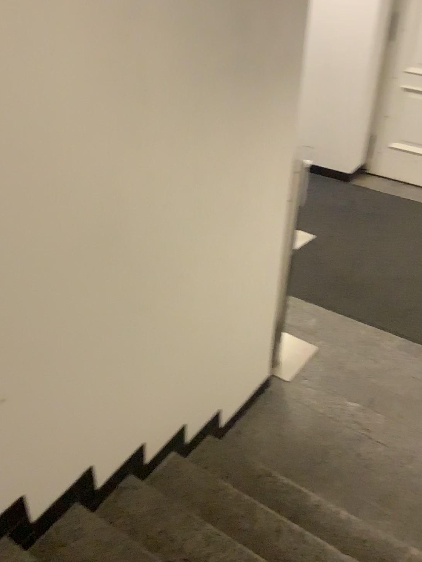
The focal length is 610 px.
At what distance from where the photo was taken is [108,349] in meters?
2.11

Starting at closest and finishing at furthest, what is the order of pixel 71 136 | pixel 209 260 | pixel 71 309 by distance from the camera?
pixel 71 136, pixel 71 309, pixel 209 260

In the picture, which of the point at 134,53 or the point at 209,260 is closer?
the point at 134,53

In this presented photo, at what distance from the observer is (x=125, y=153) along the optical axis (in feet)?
5.94

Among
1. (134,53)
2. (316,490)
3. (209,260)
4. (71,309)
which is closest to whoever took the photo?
(134,53)

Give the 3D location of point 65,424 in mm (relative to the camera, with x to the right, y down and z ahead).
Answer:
(-489, 482, 2038)

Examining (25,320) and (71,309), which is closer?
(25,320)

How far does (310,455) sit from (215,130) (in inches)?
73.2

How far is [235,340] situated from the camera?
3.03m

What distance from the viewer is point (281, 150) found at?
2.57 meters

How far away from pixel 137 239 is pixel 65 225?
1.16 ft

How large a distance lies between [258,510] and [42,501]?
3.16ft

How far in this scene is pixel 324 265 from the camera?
15.7 feet

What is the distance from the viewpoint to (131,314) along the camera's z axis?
2.16 metres

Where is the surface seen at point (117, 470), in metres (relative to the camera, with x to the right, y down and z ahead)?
(-0.37, 0.74, 2.37)

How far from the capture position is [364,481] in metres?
3.09

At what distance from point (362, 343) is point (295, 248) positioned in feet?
4.08

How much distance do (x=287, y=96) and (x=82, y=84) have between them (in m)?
1.07

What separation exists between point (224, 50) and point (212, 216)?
2.04ft

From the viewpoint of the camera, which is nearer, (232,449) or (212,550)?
(212,550)

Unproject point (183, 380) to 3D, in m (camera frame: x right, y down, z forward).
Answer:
(-0.12, 0.45, 2.71)

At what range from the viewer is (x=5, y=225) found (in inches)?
59.6

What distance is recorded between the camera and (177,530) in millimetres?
2331
